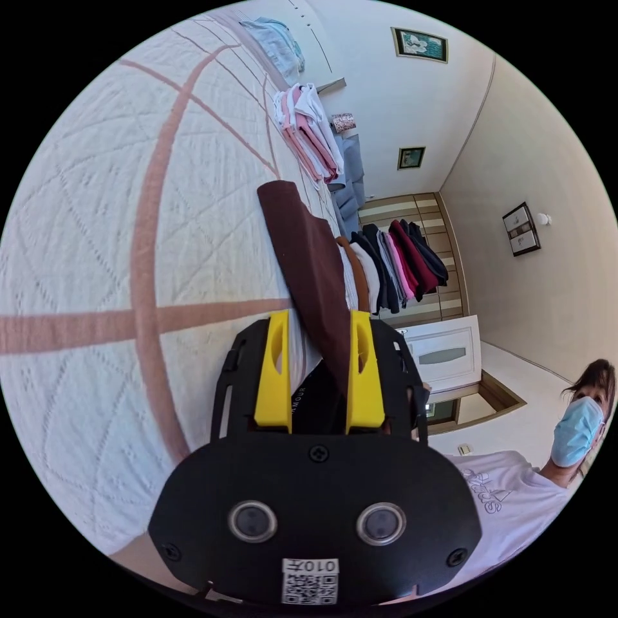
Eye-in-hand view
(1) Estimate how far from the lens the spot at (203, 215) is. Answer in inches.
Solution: Somewhere near 4.1 inches.
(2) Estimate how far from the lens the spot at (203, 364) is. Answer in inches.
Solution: Somewhere near 3.9 inches.
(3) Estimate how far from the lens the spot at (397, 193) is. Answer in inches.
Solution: Somewhere near 132.1 inches.
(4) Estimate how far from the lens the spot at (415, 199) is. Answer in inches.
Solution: Somewhere near 132.6 inches.
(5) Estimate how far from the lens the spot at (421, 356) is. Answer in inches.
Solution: Somewhere near 84.3 inches.
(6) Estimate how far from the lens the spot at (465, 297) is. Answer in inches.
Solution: Somewhere near 121.5 inches.
